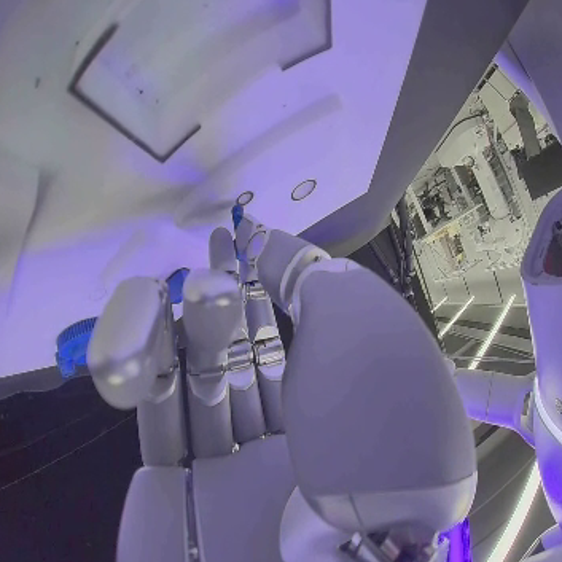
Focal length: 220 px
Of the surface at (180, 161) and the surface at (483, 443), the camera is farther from the surface at (483, 443).
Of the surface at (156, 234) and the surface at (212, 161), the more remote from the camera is the surface at (156, 234).
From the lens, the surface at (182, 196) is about 114 mm away.
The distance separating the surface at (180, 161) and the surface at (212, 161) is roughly 17 mm.
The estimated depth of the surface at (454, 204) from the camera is 2502 mm.
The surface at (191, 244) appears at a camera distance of 156 mm.
